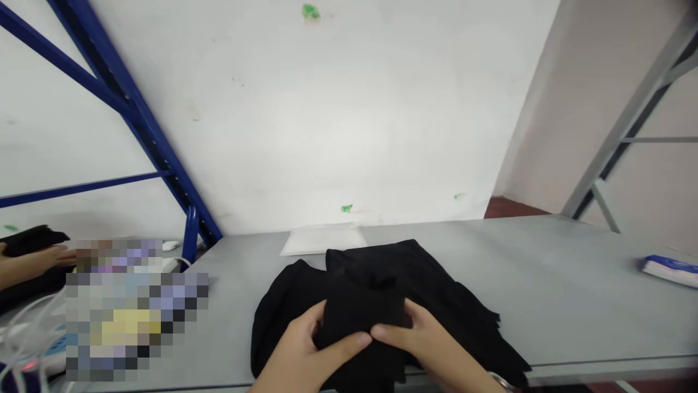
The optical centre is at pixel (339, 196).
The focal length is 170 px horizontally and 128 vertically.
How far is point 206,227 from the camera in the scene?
548 mm

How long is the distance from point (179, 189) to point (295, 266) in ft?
1.407

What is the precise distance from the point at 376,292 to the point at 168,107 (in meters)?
0.606

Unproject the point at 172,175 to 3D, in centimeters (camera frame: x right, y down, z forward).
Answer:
(-43.0, -7.1, 44.9)

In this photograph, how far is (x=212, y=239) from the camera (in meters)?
0.561

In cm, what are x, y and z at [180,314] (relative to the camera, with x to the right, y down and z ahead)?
(-29.9, 29.7, 32.9)

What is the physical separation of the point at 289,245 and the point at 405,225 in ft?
1.202

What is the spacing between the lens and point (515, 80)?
1.228 ft

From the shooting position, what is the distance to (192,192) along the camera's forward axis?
19.23 inches

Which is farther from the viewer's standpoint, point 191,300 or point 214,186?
point 214,186

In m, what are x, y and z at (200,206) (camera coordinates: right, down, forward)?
(-0.408, 0.038, 0.512)

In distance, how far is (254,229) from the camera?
21.60 inches

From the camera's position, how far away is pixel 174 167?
44.6 cm

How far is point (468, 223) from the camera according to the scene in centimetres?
53.8

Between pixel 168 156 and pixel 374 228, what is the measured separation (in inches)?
23.78

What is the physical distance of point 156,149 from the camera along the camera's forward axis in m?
0.412

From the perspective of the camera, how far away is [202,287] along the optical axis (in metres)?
0.360

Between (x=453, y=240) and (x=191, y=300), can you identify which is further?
(x=453, y=240)

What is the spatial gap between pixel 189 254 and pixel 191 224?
0.109 meters

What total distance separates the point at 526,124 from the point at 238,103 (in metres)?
2.827
